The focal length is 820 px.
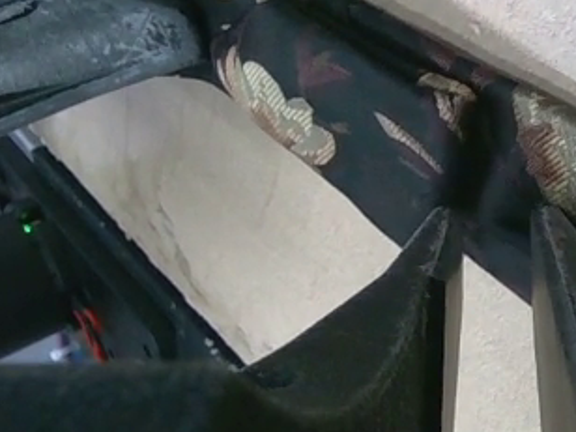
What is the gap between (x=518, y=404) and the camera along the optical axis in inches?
7.42

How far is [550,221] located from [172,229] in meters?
0.221

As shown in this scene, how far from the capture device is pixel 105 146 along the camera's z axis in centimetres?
35.5

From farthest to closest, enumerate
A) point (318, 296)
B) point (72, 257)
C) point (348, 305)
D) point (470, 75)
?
point (72, 257) > point (318, 296) > point (470, 75) > point (348, 305)

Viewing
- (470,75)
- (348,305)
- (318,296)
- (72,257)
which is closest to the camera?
(348,305)

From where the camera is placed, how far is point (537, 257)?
133 mm

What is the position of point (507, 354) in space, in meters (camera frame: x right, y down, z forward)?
(0.050, 0.032, 0.184)

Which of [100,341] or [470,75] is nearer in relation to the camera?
[470,75]

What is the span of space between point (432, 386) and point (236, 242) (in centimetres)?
18.3

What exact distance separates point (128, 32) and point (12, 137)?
285mm

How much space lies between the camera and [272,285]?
0.277 m

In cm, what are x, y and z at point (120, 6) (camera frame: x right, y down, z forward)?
(-3.5, -4.5, 18.7)

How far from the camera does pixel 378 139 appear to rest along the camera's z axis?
0.155m

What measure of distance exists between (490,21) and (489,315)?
0.233ft

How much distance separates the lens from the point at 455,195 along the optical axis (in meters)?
0.149

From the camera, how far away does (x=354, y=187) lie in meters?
0.166

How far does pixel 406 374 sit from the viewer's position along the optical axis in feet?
0.271

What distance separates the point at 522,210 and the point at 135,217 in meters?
0.241

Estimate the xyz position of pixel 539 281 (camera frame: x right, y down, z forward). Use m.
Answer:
(0.042, 0.011, 0.132)

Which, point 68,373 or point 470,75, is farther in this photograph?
point 470,75

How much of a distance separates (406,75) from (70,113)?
0.839 feet

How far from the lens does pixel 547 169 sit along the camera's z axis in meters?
0.134

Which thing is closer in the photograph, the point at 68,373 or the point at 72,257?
the point at 68,373
